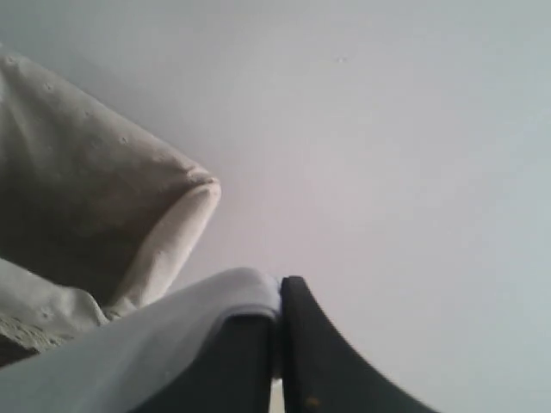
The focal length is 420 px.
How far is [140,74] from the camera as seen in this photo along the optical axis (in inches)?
20.45

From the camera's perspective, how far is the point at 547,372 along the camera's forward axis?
2.019 ft

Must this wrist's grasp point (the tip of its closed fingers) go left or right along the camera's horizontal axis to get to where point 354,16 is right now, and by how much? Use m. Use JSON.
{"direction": "right", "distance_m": 0.081}

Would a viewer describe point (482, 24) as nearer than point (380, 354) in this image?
Yes

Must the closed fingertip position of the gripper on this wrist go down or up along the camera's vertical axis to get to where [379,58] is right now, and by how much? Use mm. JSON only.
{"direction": "up", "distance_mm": 175}

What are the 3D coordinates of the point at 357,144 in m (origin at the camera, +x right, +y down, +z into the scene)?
(0.100, -0.055, 0.510)

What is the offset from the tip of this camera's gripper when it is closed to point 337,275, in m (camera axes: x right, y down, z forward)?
(0.088, 0.090, 0.490)

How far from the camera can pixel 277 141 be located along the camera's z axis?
20.76 inches

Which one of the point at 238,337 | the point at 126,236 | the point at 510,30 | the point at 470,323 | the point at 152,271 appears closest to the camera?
the point at 238,337

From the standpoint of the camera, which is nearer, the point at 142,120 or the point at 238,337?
the point at 238,337

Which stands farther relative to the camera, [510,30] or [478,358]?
[478,358]

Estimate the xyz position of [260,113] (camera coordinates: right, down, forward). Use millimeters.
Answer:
(-17, -92, 513)

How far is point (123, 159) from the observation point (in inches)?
18.17

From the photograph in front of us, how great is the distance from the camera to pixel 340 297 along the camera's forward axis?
62.7cm

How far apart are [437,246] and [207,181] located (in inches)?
12.31

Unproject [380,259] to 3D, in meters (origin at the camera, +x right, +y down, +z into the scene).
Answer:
(0.144, 0.096, 0.582)

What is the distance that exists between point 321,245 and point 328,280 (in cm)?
6.2

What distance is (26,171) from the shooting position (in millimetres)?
502

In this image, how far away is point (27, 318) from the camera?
0.897ft

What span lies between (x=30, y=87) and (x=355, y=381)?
1.595 feet

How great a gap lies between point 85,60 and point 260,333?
53.1cm

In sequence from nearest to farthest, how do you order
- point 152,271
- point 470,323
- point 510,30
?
point 152,271 < point 510,30 < point 470,323

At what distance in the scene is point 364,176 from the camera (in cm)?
52.9

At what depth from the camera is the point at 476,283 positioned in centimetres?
56.9

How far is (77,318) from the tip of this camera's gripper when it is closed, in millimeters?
204

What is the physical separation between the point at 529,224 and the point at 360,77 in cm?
27.3

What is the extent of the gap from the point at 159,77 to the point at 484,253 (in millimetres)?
462
